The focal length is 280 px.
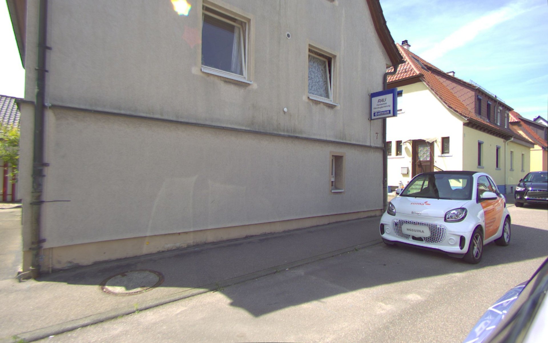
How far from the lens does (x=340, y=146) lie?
7.73 meters

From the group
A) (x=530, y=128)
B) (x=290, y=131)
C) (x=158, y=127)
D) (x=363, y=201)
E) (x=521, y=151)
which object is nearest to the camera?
(x=158, y=127)

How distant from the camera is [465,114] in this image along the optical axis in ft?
44.5

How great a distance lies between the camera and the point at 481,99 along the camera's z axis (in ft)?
57.8

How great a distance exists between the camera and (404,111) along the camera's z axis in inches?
639

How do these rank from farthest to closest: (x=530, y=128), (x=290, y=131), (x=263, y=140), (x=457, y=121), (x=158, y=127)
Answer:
(x=530, y=128)
(x=457, y=121)
(x=290, y=131)
(x=263, y=140)
(x=158, y=127)

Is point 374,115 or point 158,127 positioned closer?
point 158,127

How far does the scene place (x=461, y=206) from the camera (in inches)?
191

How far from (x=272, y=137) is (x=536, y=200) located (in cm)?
1300

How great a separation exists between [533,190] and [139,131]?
15.4 metres

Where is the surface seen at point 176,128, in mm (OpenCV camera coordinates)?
(-1627, -664, 4934)

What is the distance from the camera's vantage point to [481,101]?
57.8ft

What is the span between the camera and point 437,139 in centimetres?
1476

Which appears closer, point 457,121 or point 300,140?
point 300,140

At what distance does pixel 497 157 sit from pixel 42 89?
846 inches

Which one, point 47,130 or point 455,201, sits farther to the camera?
point 455,201

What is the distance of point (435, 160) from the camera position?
582 inches

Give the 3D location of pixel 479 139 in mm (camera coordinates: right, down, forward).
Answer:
(11166, -1458, 15123)

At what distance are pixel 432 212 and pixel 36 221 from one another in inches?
239

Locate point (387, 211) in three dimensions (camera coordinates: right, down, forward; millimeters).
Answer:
(2423, 867, 5847)

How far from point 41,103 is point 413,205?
6.09 meters

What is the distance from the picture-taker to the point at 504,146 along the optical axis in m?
18.0

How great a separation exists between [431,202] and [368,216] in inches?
139
